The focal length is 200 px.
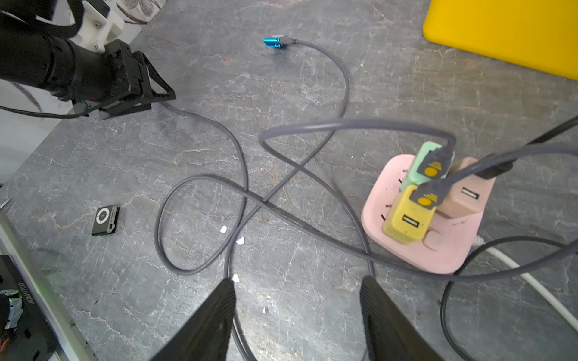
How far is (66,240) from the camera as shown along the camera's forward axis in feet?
1.080

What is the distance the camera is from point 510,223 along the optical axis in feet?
0.687

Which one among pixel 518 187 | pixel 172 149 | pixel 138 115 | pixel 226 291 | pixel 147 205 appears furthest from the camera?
pixel 138 115

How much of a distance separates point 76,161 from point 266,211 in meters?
0.402

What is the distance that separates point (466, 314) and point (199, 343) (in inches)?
9.58

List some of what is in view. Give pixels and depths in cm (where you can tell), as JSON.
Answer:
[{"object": "pink strip", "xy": [422, 244]}, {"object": "blue player", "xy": [273, 41], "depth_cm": 34.7}]

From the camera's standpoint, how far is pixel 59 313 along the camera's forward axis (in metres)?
0.289

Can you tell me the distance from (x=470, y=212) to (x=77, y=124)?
66.1 cm

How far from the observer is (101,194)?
0.346m

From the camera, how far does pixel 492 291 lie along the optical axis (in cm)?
19.5

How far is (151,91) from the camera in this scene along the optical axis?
27.3 cm

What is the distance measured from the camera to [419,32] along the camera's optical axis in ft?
1.034

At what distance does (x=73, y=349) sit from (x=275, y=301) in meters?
0.280

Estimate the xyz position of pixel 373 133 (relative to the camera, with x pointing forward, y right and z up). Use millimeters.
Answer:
(275, 108, 52)

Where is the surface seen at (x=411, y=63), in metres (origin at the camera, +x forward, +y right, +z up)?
(0.300, 0.174, 0.154)

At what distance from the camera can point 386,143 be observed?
26.7 centimetres

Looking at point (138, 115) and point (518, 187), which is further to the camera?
point (138, 115)
